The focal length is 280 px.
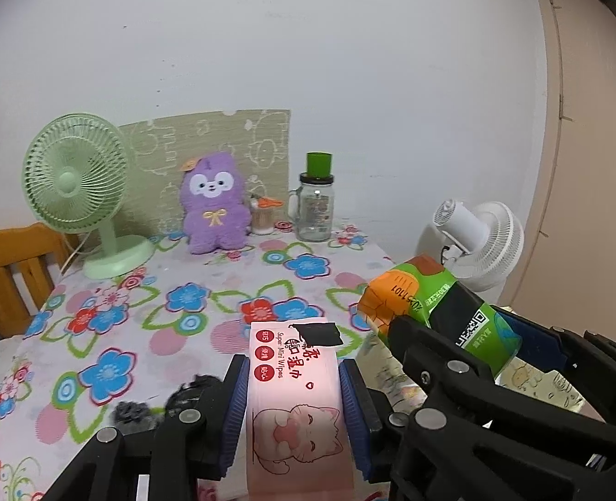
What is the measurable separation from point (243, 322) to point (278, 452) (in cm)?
29.6

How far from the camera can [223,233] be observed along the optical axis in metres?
0.54

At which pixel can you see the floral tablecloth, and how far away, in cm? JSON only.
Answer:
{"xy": [142, 319], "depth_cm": 35.7}

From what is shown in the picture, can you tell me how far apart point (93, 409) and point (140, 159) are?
536mm

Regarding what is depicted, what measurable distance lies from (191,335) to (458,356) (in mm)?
340

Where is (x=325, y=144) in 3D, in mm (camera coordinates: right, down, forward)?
(45, -264, 672)

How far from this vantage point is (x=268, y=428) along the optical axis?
0.09 meters

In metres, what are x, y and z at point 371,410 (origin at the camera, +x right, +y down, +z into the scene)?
(0.020, 0.048, 0.075)

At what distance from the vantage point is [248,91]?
22.23 inches

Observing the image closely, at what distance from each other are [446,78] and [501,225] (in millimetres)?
458

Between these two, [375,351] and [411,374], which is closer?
[411,374]

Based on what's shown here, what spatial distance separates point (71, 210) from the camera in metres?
0.35

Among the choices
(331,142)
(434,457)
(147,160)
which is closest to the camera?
(434,457)

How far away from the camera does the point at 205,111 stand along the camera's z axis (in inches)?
21.86

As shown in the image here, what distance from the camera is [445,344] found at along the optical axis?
8.5cm

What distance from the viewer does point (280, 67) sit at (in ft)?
1.82

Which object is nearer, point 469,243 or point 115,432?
point 115,432

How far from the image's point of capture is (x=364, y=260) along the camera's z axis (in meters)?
0.55
